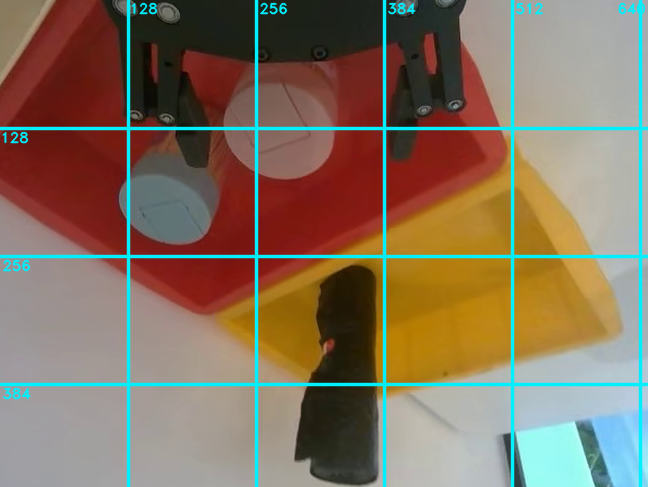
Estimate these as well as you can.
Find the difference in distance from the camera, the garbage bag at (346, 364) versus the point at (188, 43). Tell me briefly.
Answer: Looks like 18.0 cm.
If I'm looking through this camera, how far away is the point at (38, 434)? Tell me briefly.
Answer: Roughly 21.7 cm.
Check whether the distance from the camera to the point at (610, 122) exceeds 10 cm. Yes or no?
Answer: yes
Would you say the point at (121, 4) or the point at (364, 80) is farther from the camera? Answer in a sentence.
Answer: The point at (364, 80) lies farther out.
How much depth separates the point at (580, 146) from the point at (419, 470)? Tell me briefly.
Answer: Roughly 21.3 cm farther from the camera.
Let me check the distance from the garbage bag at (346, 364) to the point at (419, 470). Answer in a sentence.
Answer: I'd say 28.9 cm.
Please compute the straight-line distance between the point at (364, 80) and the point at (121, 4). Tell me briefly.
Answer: Straight line: 17.3 cm.
